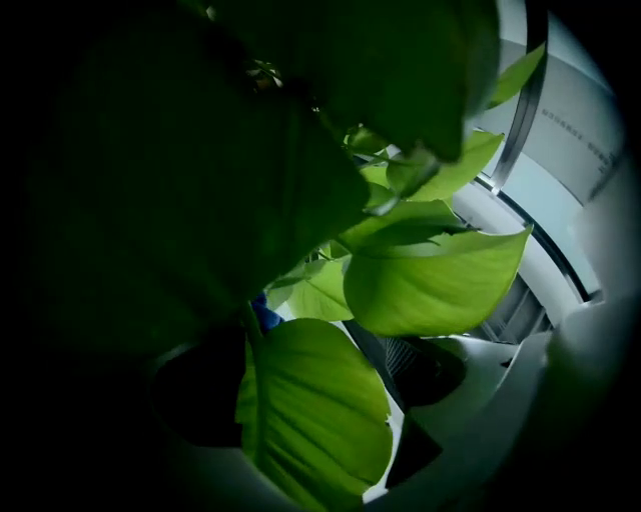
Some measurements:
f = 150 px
Say the depth of point (409, 364). Answer in a sentence. The depth of point (409, 364) is 5.8 centimetres.
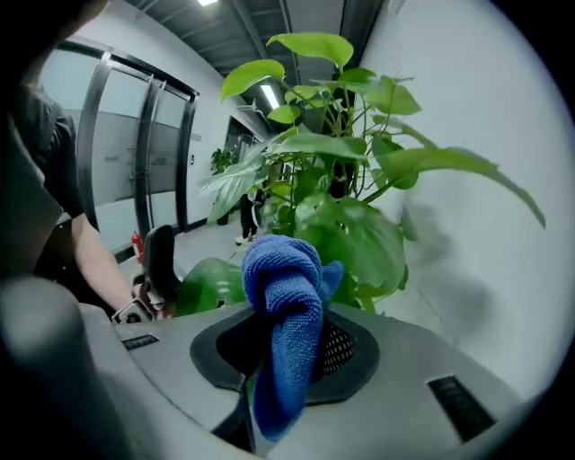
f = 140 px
Say the depth of point (205, 175). Answer in a sentence. The depth of point (205, 175) is 261.7 centimetres.
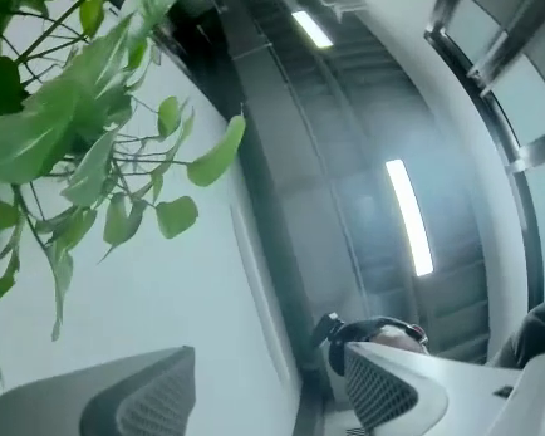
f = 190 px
Say the depth of point (430, 310). Answer in a sentence. The depth of point (430, 310) is 167.0 centimetres.
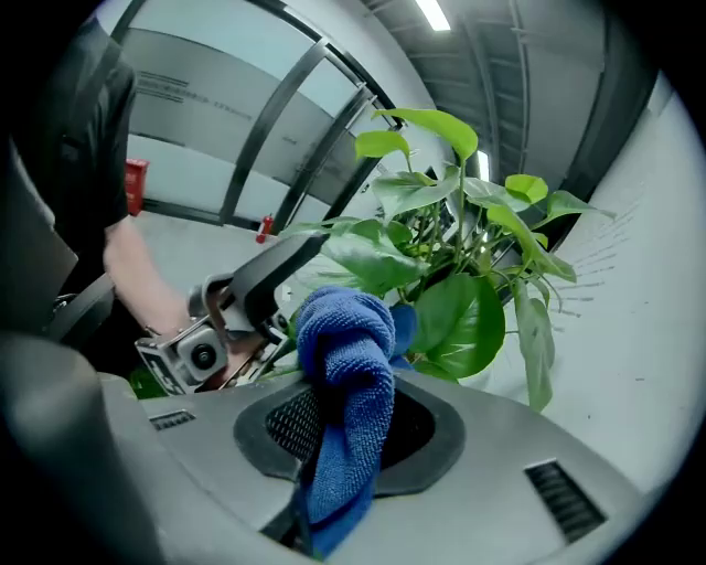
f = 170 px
Say the depth of point (306, 199). Answer in a sentence. The depth of point (306, 199) is 239.4 centimetres.
